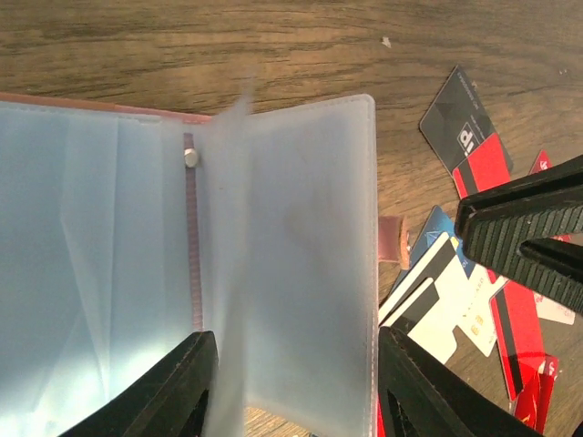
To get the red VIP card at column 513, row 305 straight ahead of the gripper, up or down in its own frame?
Move the gripper down.
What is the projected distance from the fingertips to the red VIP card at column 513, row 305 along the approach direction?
Roughly 12.9 cm ahead of the tips.
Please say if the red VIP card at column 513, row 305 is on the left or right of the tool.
My answer: right.
